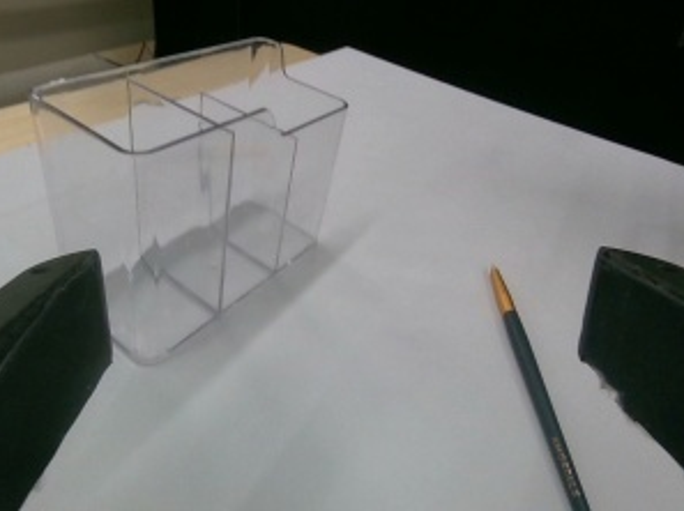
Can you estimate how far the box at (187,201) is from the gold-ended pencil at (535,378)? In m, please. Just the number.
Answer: 0.172
